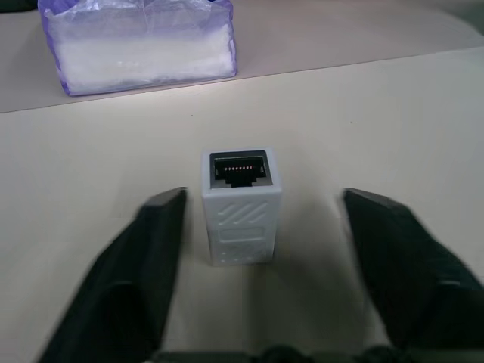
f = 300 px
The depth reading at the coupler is 3.1 in.
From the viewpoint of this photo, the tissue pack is 6.0 in away.
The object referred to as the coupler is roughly 1.4 in long.
